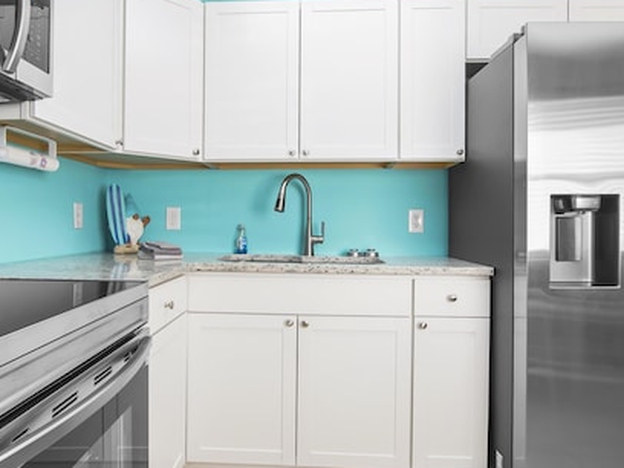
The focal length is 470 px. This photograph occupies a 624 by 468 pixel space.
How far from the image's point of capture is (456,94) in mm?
2197

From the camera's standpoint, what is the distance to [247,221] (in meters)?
2.53

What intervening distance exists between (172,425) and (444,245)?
159 cm

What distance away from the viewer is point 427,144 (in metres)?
2.21

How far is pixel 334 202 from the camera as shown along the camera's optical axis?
2518 mm

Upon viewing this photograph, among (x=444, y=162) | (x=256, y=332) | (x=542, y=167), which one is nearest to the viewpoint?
(x=542, y=167)

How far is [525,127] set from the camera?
1656 mm

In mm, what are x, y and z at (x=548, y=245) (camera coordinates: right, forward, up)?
(807, 1657, -37)

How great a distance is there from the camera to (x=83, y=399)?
860mm

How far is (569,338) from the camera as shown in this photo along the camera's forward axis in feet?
5.49

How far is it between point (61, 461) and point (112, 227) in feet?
5.47

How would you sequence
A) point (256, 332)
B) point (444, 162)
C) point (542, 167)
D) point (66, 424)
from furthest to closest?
1. point (444, 162)
2. point (256, 332)
3. point (542, 167)
4. point (66, 424)

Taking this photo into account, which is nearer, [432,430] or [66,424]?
[66,424]

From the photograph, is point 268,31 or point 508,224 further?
point 268,31

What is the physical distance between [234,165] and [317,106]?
56 cm

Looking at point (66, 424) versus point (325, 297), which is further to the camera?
point (325, 297)

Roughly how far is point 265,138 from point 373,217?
2.40 ft

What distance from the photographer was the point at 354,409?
1.95 m

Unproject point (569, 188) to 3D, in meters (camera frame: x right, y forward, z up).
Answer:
(0.87, 1.64, 0.16)

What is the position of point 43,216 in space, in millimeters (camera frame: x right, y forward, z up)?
(-1124, 1879, 74)

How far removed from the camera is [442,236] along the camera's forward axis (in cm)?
251

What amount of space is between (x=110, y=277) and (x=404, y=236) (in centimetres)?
159

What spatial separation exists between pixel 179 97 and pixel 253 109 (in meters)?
0.35
